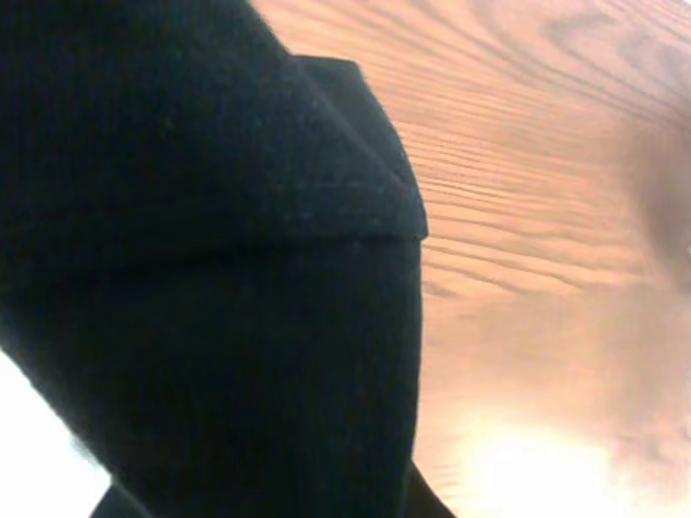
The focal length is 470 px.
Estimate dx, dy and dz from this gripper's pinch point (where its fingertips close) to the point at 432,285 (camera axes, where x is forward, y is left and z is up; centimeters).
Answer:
(28.3, -7.5, 1.2)

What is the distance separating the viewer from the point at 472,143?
1.308 ft

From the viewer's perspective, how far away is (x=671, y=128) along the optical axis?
1.928 feet

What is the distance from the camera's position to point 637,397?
0.559 m

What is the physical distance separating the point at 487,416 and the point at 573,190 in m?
0.241

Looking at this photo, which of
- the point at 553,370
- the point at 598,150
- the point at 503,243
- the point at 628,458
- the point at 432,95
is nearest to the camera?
the point at 432,95

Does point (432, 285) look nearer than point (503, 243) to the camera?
Yes

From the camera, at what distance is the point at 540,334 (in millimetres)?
455

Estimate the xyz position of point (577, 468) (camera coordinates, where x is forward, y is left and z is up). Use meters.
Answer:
(0.497, -0.242, -0.219)

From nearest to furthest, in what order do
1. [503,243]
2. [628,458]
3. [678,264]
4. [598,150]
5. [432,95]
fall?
[432,95]
[503,243]
[598,150]
[628,458]
[678,264]

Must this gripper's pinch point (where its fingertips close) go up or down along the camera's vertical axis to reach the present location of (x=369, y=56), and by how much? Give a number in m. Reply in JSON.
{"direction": "up", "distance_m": 0.180}

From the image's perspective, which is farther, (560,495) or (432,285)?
(560,495)

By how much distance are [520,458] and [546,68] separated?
1.210 ft

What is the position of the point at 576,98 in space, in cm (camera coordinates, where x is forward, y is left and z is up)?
(47.9, -23.1, 16.1)

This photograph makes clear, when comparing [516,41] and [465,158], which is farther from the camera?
[516,41]

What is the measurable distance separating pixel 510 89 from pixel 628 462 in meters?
0.446

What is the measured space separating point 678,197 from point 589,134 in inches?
8.09

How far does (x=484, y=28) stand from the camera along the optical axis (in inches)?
15.89

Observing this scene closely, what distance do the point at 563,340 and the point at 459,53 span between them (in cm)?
29.2

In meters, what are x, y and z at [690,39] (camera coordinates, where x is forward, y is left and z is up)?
(0.606, -0.433, 0.277)

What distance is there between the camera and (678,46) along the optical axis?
0.591 m

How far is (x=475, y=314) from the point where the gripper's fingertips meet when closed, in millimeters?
332

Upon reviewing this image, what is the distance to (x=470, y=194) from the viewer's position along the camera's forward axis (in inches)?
15.71

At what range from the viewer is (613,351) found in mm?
528

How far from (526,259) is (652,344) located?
26.2 centimetres

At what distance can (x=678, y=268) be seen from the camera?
23.88 inches
